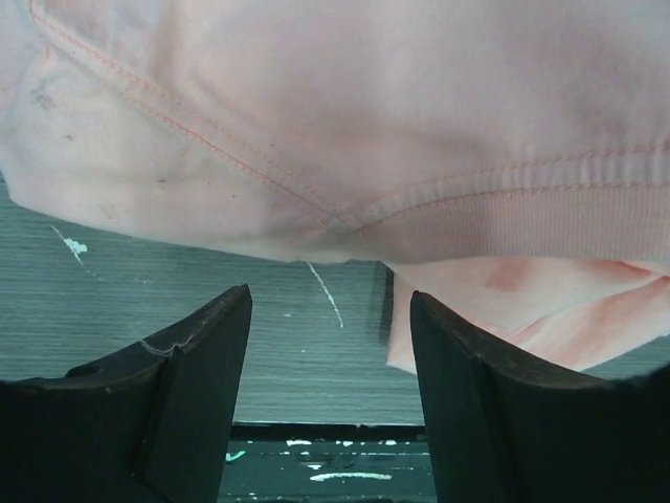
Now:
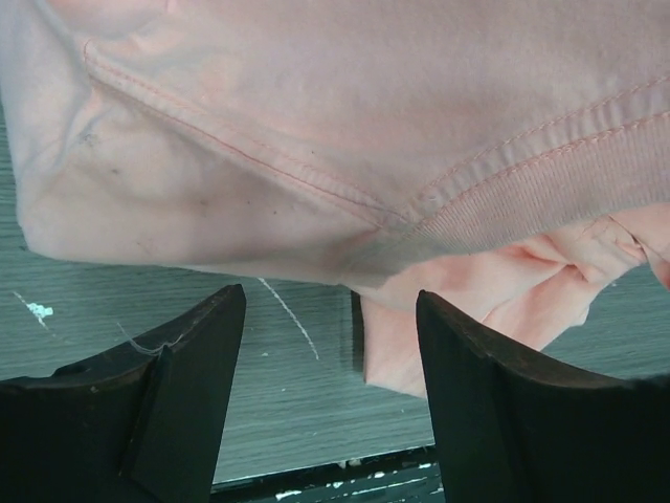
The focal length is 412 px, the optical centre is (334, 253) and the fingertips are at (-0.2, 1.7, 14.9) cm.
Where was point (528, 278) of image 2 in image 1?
[604, 286]
